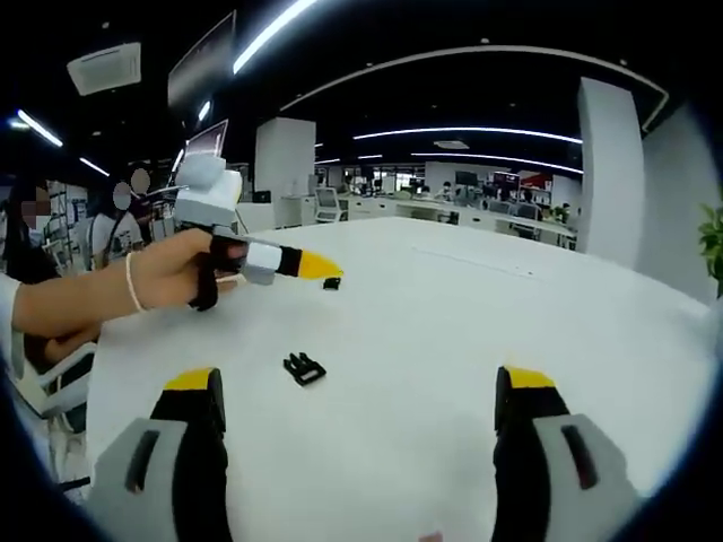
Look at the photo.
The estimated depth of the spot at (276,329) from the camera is 0.214 m.
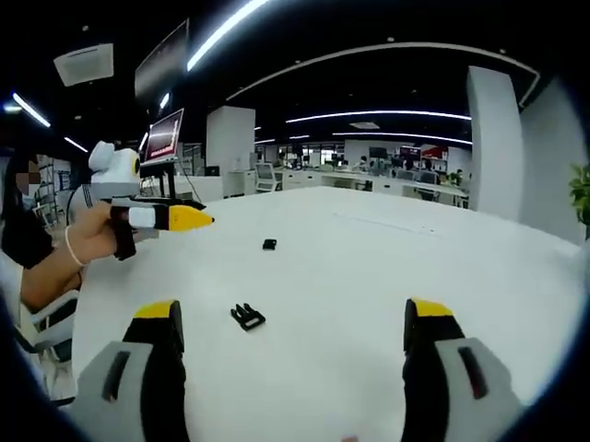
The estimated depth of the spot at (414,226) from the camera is 0.464 m.
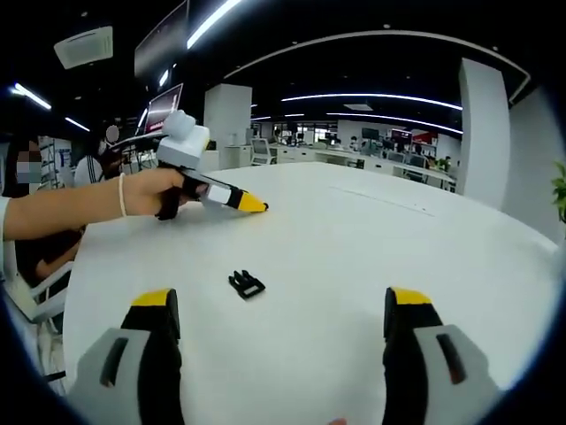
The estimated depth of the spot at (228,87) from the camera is 4.125 m.
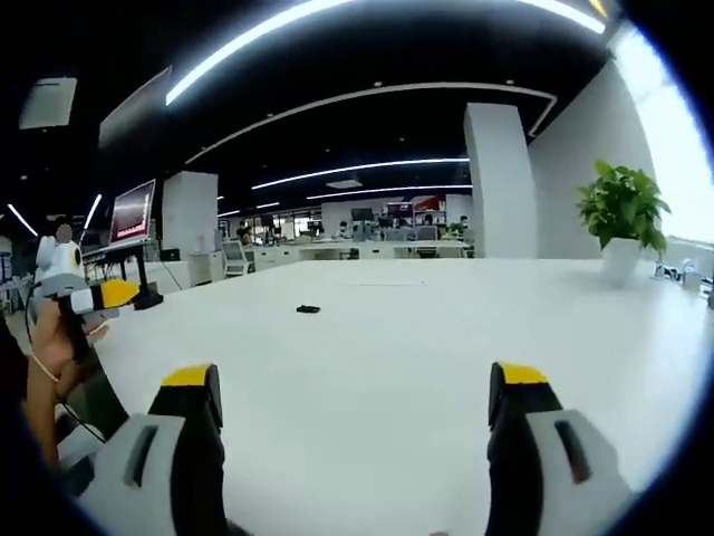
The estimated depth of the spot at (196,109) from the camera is 2.175 m.
